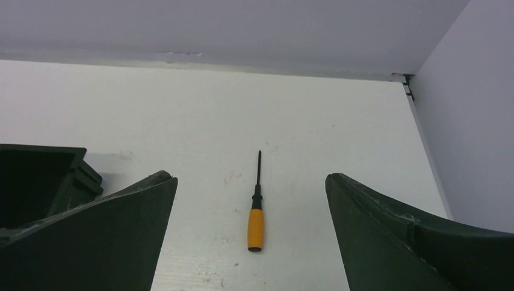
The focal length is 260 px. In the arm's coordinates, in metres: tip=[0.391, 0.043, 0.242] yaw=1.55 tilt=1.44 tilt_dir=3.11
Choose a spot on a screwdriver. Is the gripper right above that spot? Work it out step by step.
Screwdriver: pixel (256, 220)
Going straight down, the gripper lands at: (249, 255)
Gap right in the image ≈ 0.010 m
Gap up in the image ≈ 0.041 m
Image right, in the arm's axes = (cos(yaw), sin(yaw)) = (cos(1.55), sin(1.55)) = (0.021, 1.000)
Image up, in the arm's axes = (-sin(yaw), cos(yaw)) = (-1.000, 0.021)
Move = gap right × image right + gap up × image up = 0.010 × (0.021, 1.000) + 0.041 × (-1.000, 0.021) = (-0.041, 0.011) m
New position = tip + move = (0.391, 0.043) + (-0.041, 0.011) = (0.350, 0.054) m
Distance to move = √((-0.041)² + 0.011²) = 0.042 m
Lined up (within 0.02 m)? 0.042 ≥ 0.02, so no
